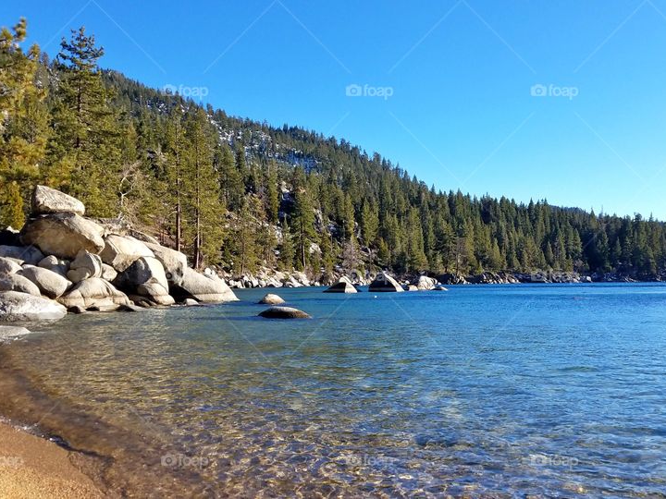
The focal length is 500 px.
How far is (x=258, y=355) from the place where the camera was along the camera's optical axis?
14.3 metres

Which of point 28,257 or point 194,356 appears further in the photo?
point 28,257

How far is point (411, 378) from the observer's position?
1131 centimetres

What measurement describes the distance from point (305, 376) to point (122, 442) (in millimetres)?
4959

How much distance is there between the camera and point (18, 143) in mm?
24786

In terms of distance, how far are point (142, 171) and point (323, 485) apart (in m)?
65.1

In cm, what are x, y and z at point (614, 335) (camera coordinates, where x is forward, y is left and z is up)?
(1969, -1140, -350)

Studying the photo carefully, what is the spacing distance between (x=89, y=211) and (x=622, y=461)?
130ft

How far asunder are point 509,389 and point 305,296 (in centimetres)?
4397

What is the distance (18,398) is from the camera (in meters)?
9.18

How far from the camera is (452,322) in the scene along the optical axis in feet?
83.4

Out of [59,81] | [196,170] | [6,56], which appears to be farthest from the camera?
[196,170]

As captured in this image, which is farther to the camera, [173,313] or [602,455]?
[173,313]

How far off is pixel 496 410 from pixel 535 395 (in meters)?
1.50

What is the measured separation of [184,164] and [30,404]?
162ft

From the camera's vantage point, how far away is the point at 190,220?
61.0 meters

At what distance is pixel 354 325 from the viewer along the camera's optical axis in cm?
2343

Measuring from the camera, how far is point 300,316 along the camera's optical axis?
2662 cm

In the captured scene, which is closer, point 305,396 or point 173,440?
point 173,440

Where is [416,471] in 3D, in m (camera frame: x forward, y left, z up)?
(6.02, -1.02, -2.71)

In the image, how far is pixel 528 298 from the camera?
5218cm

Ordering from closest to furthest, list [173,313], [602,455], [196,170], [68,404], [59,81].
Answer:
[602,455]
[68,404]
[173,313]
[59,81]
[196,170]

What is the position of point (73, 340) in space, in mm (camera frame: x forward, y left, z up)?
(16153, 8246, -2902)
